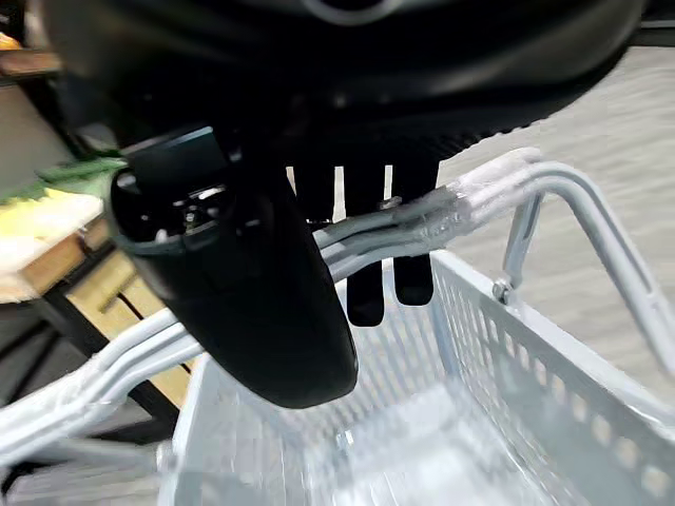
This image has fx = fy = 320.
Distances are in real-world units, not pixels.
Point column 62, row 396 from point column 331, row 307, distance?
0.128m.
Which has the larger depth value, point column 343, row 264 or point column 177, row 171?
Point column 343, row 264.
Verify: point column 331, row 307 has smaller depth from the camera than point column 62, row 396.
Yep.
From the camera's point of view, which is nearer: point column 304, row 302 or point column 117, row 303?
Point column 304, row 302.
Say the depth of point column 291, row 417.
0.395m.
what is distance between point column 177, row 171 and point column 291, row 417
0.400m.
